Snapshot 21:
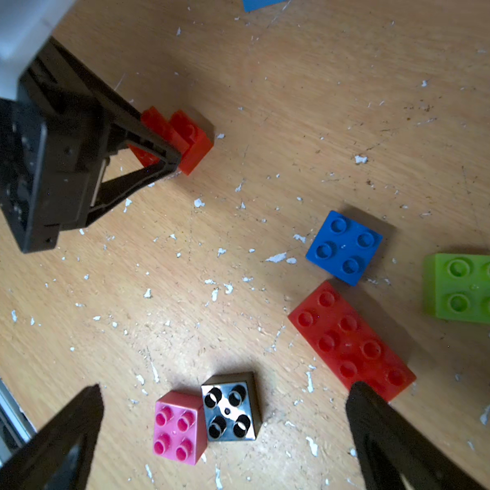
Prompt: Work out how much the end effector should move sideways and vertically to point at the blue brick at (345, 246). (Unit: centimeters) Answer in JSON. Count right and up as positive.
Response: {"right_cm": 7.3, "up_cm": 1.5}

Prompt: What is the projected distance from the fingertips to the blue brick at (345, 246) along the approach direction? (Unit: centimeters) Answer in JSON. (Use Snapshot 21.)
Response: {"value_cm": 7.9}

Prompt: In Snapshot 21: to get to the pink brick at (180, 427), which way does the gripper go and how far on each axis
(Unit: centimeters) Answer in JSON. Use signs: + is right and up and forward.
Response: {"right_cm": -2.4, "up_cm": -8.8, "forward_cm": 4.5}

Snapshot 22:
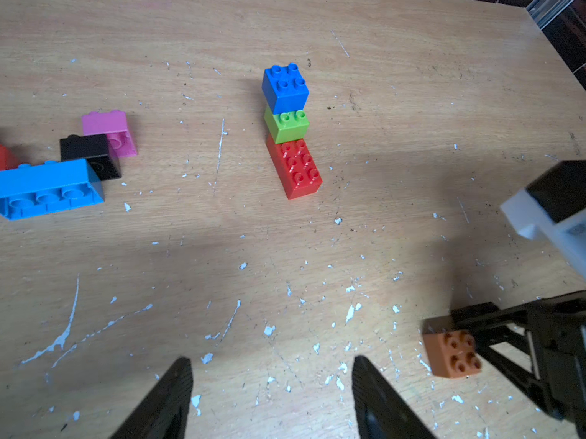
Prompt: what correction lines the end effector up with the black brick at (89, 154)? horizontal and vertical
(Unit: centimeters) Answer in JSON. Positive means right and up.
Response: {"right_cm": -13.1, "up_cm": 4.4}

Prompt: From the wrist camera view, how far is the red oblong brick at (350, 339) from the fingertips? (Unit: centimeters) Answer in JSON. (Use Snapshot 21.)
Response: {"value_cm": 9.4}

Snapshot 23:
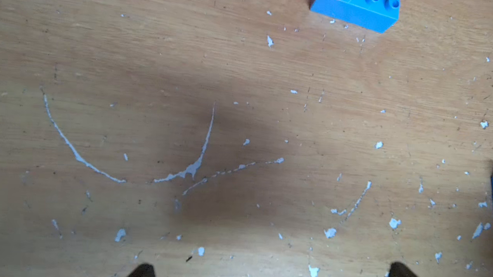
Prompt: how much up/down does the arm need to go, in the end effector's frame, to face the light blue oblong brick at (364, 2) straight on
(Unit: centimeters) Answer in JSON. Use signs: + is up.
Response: {"up_cm": 7.8}

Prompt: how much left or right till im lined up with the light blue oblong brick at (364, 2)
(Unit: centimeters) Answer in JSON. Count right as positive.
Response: {"right_cm": 7.2}

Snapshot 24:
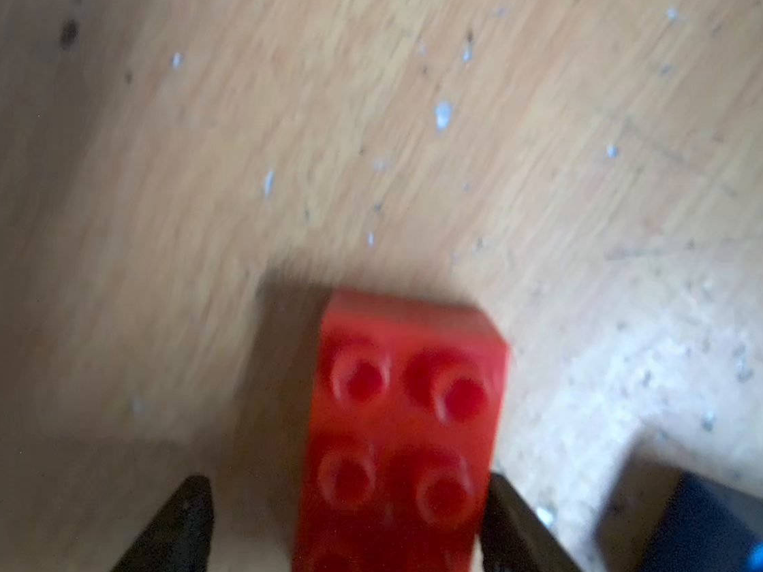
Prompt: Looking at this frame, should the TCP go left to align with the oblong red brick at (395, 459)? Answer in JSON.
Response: {"value": false}

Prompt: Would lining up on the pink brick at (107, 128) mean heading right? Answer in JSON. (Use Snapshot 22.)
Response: {"value": false}

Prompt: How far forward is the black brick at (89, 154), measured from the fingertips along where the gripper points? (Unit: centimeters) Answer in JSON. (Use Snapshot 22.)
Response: {"value_cm": 13.0}

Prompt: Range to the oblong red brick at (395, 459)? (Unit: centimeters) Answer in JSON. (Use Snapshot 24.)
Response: {"value_cm": 7.9}

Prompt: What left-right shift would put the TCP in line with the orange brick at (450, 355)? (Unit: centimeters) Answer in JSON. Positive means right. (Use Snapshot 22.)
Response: {"right_cm": 15.1}

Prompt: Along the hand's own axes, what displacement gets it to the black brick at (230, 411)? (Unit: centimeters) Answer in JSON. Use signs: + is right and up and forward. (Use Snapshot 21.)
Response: {"right_cm": 0.8, "up_cm": -7.4, "forward_cm": 4.6}

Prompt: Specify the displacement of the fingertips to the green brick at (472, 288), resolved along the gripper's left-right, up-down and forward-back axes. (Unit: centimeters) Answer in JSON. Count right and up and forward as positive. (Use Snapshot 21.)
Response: {"right_cm": 12.7, "up_cm": 0.7, "forward_cm": 5.2}

